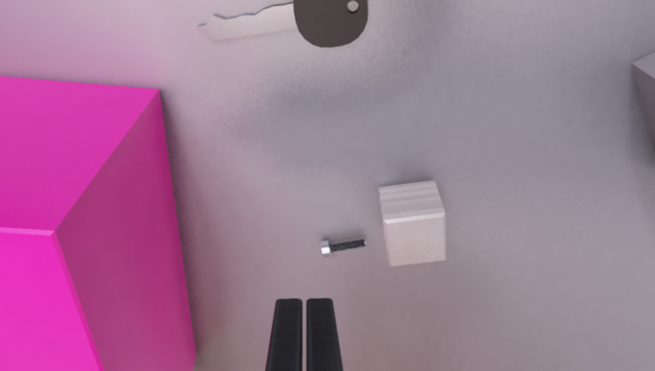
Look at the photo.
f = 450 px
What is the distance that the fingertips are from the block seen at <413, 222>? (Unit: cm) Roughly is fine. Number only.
8
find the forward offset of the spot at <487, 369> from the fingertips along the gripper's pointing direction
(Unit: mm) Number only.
87
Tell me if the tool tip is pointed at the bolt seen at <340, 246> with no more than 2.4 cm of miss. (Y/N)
N
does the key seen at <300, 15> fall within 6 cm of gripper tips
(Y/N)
N
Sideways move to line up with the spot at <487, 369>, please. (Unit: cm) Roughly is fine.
right: 10
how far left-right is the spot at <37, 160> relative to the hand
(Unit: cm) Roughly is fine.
left: 7
